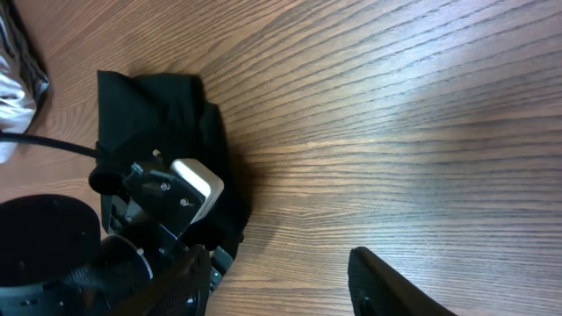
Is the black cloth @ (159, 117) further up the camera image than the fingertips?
yes
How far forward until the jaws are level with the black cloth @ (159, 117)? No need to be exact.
approx. 24 cm
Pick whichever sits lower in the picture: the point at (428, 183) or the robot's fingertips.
the robot's fingertips
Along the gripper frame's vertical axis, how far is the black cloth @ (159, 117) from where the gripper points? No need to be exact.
2 cm down
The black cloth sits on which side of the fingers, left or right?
left
